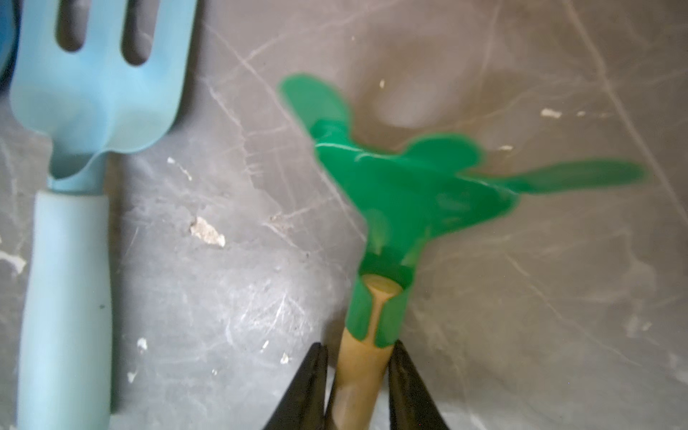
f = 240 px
how far away is the point at column 124, row 85 from the camera in this shot 8.8 centimeters
Could you estimate how far the point at column 608, row 351 is from the camera? 9.2 centimeters
how far between the point at column 124, row 85 and the point at column 256, row 389 12.5 centimeters
From the camera's point of view, is the point at column 151, row 385 more than 5 centimeters away? yes
How far is the point at column 527, row 161 from where the picture was taken? 8.7 centimeters
